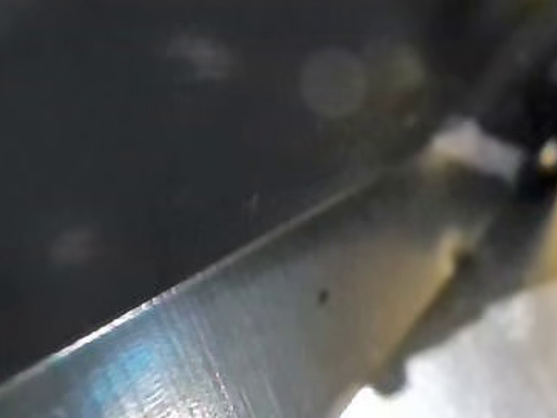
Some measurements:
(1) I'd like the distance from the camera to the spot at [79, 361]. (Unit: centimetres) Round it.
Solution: about 5 cm
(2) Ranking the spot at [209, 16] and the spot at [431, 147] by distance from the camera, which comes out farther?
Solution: the spot at [431, 147]
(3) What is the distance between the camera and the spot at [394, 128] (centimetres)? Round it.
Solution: about 7 cm
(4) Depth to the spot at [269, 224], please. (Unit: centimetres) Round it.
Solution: about 6 cm
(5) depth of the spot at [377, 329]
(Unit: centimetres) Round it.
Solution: about 7 cm
